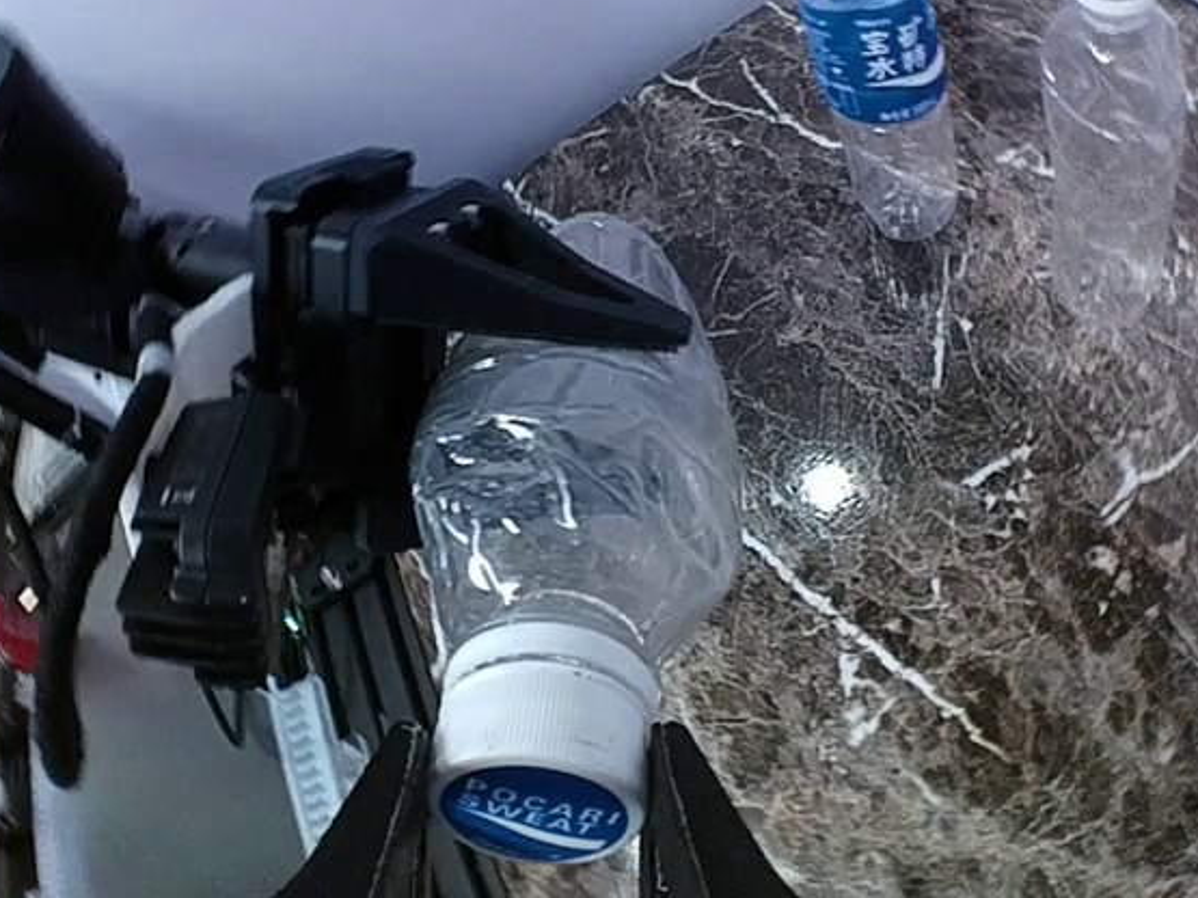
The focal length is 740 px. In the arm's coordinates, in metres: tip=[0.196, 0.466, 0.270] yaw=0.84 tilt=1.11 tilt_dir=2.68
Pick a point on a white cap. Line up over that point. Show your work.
White cap: pixel (549, 704)
Going straight down, the gripper lands at: (539, 757)
Gap right in the picture ≈ 0.007 m
Gap up in the picture ≈ 0.006 m
Picture right, in the arm's axes = (cos(yaw), sin(yaw)) = (cos(0.84), sin(0.84)) = (0.667, 0.745)
Picture up, in the arm's axes = (-sin(yaw), cos(yaw)) = (-0.745, 0.667)
Move = gap right × picture right + gap up × picture up = 0.007 × (0.667, 0.745) + 0.006 × (-0.745, 0.667) = (0.000, 0.009) m
Target = tip + move = (0.196, 0.466) + (0.000, 0.009) = (0.196, 0.475) m
Length of the move = √(0.000² + 0.009²) = 0.009 m
Lined up before moving (within 0.02 m)? 0.009 < 0.02, so yes
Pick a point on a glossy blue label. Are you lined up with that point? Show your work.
Glossy blue label: pixel (521, 812)
Going straight down, the gripper lands at: (539, 757)
Gap right in the picture ≈ 0.000 m
Gap up in the picture ≈ -0.008 m
Picture right, in the arm's axes = (cos(yaw), sin(yaw)) = (cos(0.84), sin(0.84)) = (0.667, 0.745)
Picture up, in the arm's axes = (-sin(yaw), cos(yaw)) = (-0.745, 0.667)
Move = gap right × picture right + gap up × picture up = 0.000 × (0.667, 0.745) + (-0.008) × (-0.745, 0.667) = (0.006, -0.005) m
Target = tip + move = (0.196, 0.466) + (0.006, -0.005) = (0.202, 0.461) m
Length of the move = √(0.006² + (-0.005)²) = 0.008 m
Lined up (within 0.02 m)? 0.008 < 0.02, so yes
